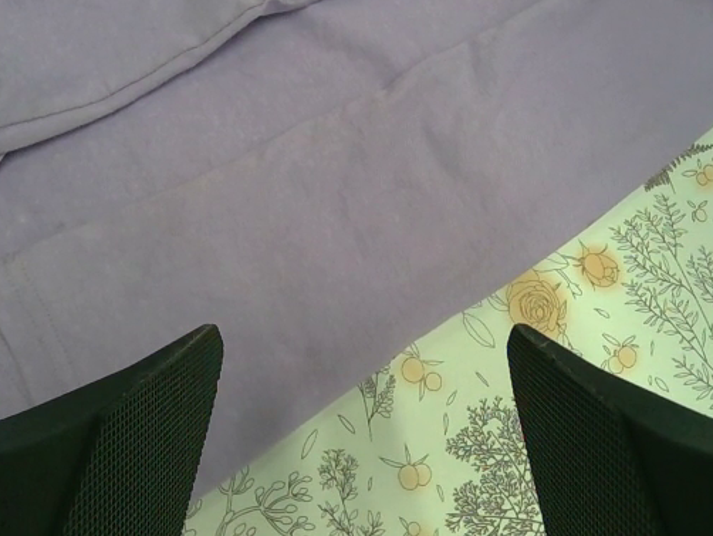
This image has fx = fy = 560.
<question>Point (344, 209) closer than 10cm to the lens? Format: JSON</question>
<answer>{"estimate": false}</answer>
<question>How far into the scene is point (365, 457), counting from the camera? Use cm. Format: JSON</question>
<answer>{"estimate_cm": 24.9}</answer>
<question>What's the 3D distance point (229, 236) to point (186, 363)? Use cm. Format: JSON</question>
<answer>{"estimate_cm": 13.9}</answer>
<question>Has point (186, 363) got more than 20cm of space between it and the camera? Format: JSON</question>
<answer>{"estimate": false}</answer>
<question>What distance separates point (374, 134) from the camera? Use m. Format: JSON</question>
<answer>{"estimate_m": 0.270}</answer>
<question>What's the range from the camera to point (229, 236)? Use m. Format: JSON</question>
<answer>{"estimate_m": 0.256}</answer>
